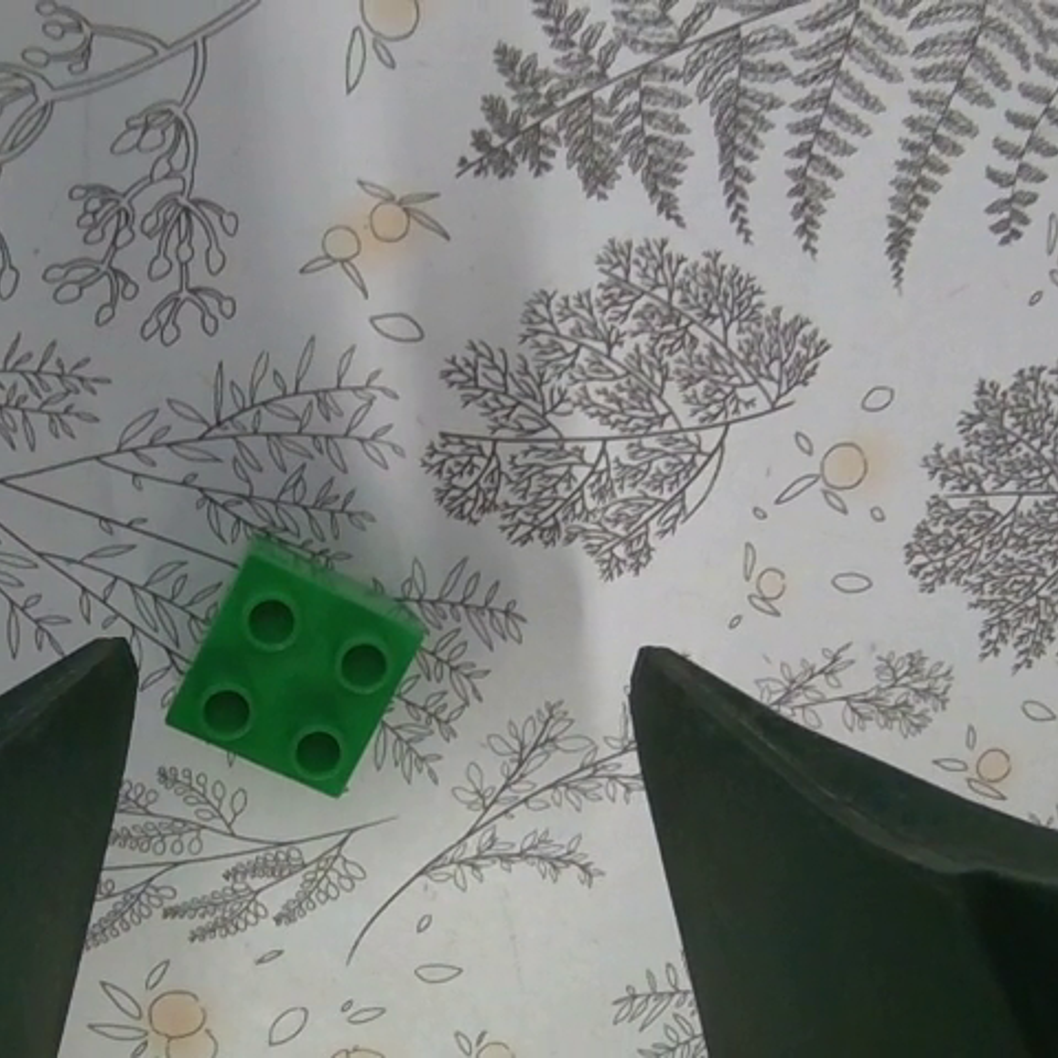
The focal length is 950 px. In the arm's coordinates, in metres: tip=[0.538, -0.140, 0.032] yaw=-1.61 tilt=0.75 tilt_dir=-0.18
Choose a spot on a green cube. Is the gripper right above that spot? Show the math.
Green cube: at (309, 649)
Going straight down, the gripper lands at: (386, 655)
Error right in the image ≈ -0.012 m
Error up in the image ≈ 0.002 m
Image right, in the arm's axes = (cos(yaw), sin(yaw)) = (cos(-1.61), sin(-1.61)) = (-0.039, -0.999)
Image up, in the arm's axes = (-sin(yaw), cos(yaw)) = (0.999, -0.039)
Move = error right × image right + error up × image up = -0.012 × (-0.039, -0.999) + 0.002 × (0.999, -0.039) = (0.002, 0.012) m
New position = tip + move = (0.538, -0.140) + (0.002, 0.012) = (0.540, -0.128) m
Distance to move = √(0.002² + 0.012²) = 0.012 m
Lined up (within 0.02 m)? 0.012 < 0.02, so yes
